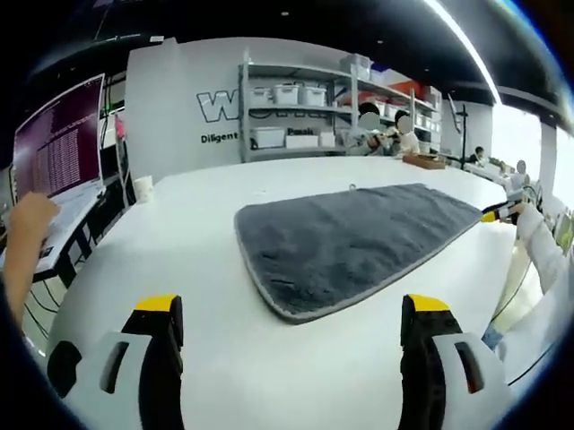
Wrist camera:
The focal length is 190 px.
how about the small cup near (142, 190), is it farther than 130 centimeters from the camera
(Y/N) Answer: N
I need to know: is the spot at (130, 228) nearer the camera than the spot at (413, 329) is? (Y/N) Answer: N
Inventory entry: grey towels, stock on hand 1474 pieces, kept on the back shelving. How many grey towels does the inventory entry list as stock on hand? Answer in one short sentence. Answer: The inventory entry lists 1474 pieces on hand.
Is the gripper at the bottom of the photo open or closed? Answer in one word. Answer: Open
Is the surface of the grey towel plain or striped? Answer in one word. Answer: Plain
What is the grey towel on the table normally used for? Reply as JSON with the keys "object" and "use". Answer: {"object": "grey towel", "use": "drying or wiping things"}
